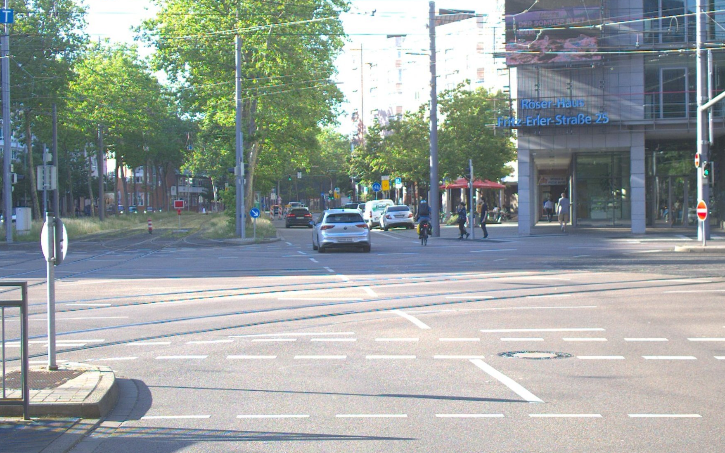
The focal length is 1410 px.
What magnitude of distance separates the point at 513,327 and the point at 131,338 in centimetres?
473

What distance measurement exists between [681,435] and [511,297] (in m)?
14.0

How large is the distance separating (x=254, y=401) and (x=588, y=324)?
748 cm

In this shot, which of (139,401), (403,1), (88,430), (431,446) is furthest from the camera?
(403,1)

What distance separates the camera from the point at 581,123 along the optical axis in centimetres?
6266

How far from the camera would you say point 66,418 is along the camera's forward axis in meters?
10.1

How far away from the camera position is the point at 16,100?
7002cm

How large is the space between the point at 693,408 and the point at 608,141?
175 ft

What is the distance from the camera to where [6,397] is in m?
10.5

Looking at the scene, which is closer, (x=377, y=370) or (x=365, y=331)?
(x=377, y=370)

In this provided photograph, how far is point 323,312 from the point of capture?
20519 mm

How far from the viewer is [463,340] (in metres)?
16.0

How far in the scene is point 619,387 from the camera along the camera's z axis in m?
12.0

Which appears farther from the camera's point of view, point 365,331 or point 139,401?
point 365,331

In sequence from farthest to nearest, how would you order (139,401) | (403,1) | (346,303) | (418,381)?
(403,1) > (346,303) > (418,381) > (139,401)

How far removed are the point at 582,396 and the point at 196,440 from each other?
3.64 m

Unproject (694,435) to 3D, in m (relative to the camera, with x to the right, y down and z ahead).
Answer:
(2.23, 1.40, 9.52)

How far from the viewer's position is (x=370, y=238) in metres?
45.8

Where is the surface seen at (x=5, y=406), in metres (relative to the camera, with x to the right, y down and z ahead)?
(-2.50, 1.25, 9.94)

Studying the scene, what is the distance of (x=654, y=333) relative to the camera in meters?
16.7

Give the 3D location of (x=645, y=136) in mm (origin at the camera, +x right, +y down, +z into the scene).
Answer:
(12515, -3962, 62621)

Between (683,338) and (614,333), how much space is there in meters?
0.95

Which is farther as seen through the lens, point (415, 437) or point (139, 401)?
point (139, 401)
